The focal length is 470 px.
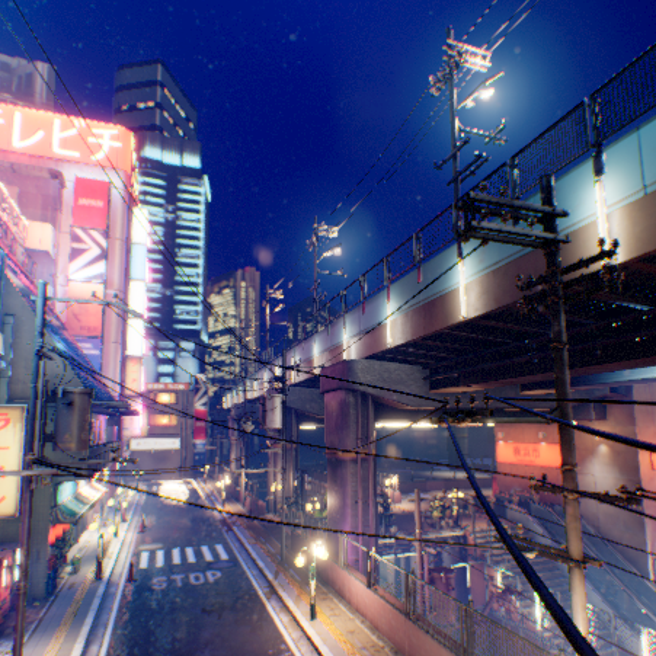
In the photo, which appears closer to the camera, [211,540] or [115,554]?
[115,554]

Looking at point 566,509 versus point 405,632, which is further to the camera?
point 405,632

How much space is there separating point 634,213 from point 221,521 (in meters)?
30.2

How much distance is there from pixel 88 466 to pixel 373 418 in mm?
12182

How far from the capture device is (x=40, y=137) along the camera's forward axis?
4084cm

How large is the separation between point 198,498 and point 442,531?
2562 centimetres

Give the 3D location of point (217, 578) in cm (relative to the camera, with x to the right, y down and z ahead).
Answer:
(-472, 1076, 1913)

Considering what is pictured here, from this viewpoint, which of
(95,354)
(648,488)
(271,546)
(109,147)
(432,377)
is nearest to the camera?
(432,377)

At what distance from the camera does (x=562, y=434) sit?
669 cm

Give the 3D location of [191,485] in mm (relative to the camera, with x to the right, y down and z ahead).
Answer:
(-15947, 18561, 53296)

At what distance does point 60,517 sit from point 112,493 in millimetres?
21774

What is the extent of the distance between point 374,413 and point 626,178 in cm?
1545

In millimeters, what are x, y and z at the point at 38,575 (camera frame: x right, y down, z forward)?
(-10796, 9286, 16837)

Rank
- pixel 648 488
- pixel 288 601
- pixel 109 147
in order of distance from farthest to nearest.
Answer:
pixel 109 147, pixel 648 488, pixel 288 601

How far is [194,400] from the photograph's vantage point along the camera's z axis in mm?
64792

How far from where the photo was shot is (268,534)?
26.2 meters

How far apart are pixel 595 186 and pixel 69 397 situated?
13.3 meters

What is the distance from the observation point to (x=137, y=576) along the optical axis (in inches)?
770

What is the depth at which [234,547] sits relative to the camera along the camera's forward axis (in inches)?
953

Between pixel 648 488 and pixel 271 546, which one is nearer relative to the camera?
pixel 271 546

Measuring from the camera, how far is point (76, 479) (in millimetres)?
17978

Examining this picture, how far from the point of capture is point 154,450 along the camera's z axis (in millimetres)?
61505

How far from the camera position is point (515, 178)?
41.7 ft
